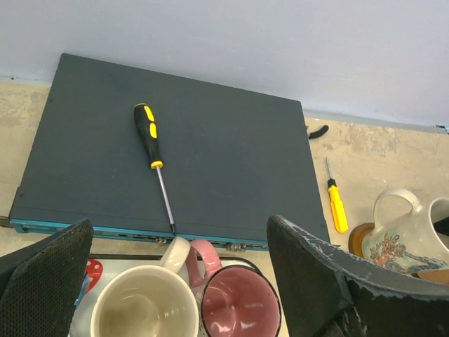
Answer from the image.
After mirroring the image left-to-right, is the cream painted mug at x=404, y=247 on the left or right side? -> left
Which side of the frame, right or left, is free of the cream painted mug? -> left
